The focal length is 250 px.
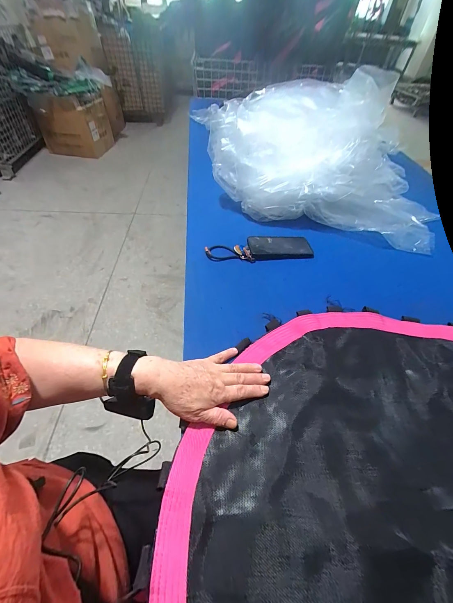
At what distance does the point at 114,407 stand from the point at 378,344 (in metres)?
0.479

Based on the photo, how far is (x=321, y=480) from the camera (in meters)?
0.342

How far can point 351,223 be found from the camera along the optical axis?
70.4 centimetres

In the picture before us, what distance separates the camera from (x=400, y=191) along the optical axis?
72.8 cm

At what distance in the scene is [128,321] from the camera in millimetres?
1442

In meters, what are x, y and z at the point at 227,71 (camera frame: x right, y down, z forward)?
(0.004, -1.365, 1.502)

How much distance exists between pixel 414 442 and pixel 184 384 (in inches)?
13.96

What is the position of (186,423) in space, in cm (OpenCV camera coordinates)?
(-5.9, 17.8, 36.8)

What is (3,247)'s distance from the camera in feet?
5.534

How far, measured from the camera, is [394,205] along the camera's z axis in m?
0.742

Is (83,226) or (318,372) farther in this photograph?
(83,226)

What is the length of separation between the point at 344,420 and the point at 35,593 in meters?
0.385

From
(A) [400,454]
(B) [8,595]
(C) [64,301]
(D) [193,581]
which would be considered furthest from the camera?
(C) [64,301]

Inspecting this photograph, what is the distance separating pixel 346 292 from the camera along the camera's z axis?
2.021 ft

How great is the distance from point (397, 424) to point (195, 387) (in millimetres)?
321

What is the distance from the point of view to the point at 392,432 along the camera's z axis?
389 millimetres

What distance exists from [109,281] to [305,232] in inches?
51.89

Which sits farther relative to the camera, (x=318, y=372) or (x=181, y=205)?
(x=181, y=205)

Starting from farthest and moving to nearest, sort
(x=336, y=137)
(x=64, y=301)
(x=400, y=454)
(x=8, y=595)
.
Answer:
(x=64, y=301)
(x=336, y=137)
(x=400, y=454)
(x=8, y=595)

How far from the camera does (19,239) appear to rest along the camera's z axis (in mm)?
1763

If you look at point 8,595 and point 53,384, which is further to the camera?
point 53,384

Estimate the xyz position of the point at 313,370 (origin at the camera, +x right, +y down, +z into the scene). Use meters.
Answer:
(0.154, 0.123, 0.447)

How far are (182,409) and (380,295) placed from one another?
536 mm
